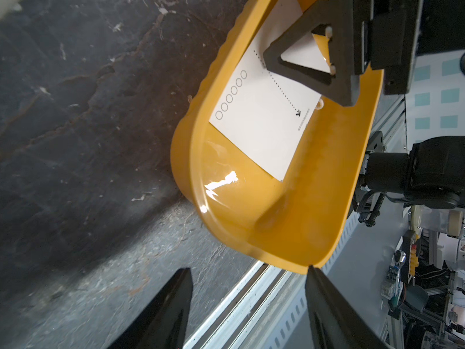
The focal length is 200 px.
Query: Estimate the left/right move needed to align the gripper with the yellow tray at pixel (280, 222). [cm]
Result: 3.5cm right.
Query: Determine the axial distance between the fingertips and the yellow tray at pixel (280, 222). [cm]
Result: Looks like 9.5cm.
